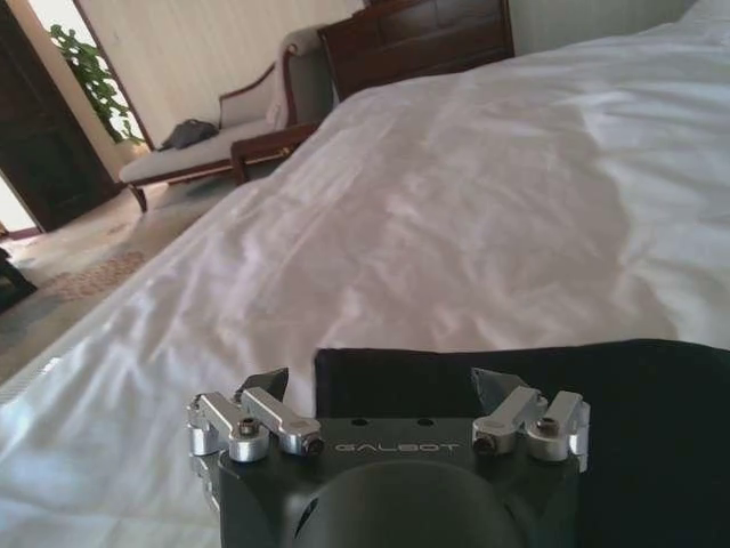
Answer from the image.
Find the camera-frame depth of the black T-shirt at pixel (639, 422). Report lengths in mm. 263
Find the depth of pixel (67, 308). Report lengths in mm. 2415
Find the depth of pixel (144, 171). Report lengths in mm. 3515
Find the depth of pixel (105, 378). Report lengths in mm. 466
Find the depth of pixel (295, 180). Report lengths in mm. 939
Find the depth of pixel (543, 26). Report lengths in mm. 2924
